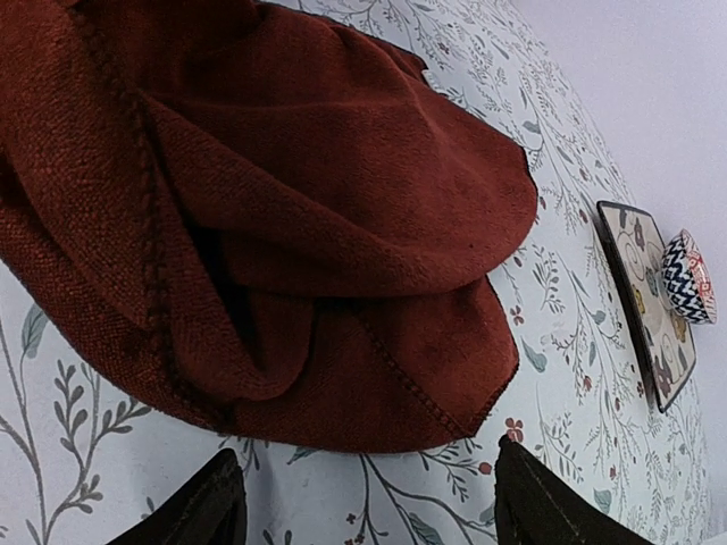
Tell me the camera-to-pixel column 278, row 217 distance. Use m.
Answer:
0.099
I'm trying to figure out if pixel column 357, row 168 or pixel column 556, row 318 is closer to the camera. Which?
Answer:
pixel column 357, row 168
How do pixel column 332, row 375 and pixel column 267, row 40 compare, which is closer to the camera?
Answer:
pixel column 332, row 375
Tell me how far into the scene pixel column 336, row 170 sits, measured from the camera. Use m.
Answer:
0.150
